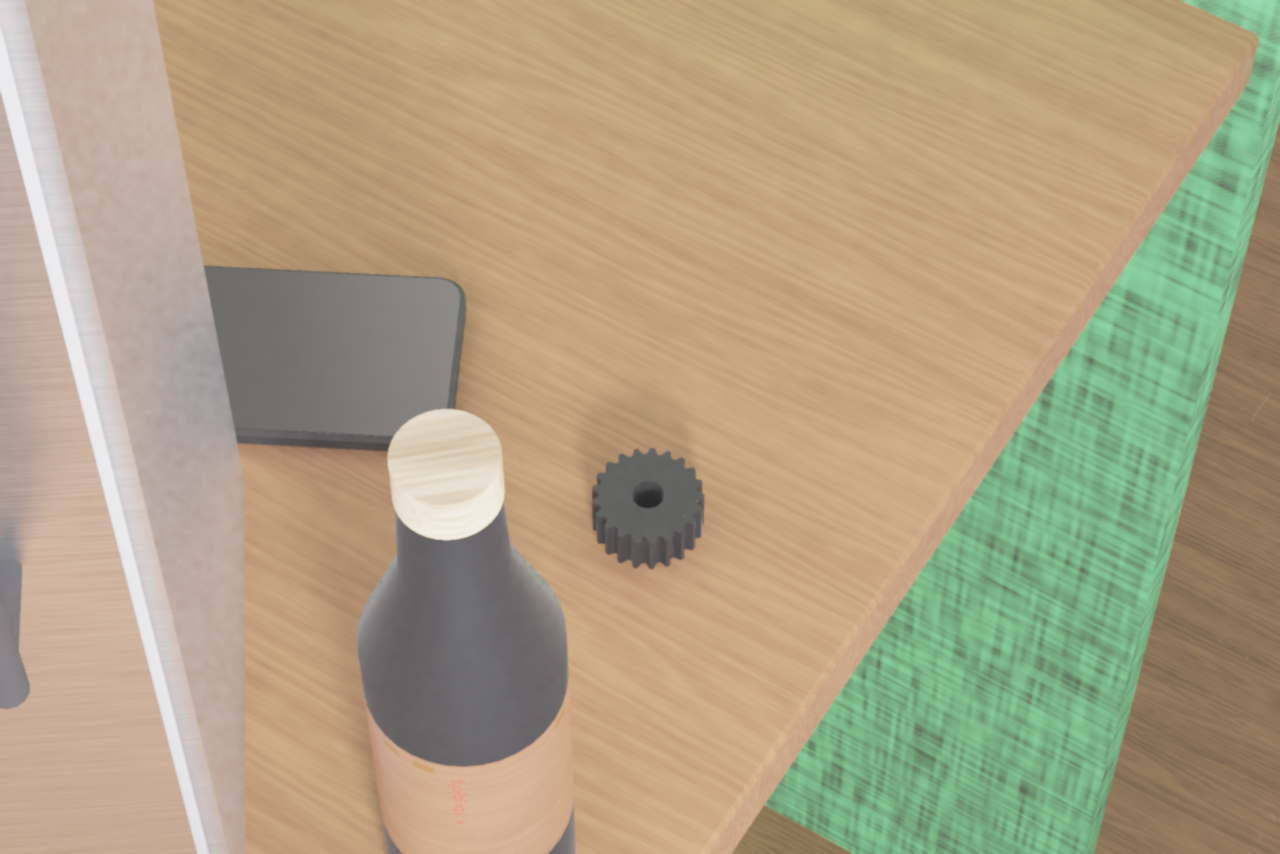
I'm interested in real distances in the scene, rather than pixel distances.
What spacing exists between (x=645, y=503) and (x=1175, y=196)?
0.333 metres

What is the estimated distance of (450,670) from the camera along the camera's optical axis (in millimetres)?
897

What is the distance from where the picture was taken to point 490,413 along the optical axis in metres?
1.136

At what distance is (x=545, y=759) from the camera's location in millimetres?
947

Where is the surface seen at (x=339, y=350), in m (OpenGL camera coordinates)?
(-0.106, 0.027, -1.141)

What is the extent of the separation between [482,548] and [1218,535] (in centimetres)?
128.7

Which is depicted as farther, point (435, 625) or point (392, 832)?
point (392, 832)

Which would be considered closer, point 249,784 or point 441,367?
point 249,784

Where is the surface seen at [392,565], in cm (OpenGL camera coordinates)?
(-6.9, -3.9, -90.0)

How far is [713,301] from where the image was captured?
1163mm

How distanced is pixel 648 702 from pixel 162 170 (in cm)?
26.6

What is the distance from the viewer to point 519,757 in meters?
0.933

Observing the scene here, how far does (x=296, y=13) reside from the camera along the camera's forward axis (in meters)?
1.239

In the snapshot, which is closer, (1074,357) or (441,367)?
(441,367)

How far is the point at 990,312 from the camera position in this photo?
1.160 meters

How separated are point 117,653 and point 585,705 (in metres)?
0.248

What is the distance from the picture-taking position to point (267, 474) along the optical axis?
1122 millimetres
